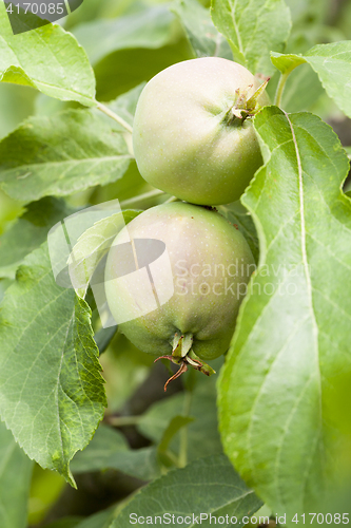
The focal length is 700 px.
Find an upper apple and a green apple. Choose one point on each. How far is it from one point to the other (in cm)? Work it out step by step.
Upper apple: pixel (198, 131), depth ≈ 20.3 cm
Green apple: pixel (192, 284), depth ≈ 20.0 cm
Gap across the image ≈ 4.4 cm
Depth gap = 20.3 - 20.0 = 0.3 cm
Total distance = √(gap across the image² + depth gap²) = √(4.4² + 0.3²) = 4.4 cm
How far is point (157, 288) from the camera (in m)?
0.20
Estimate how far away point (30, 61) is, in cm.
23.3
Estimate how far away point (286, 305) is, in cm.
17.8
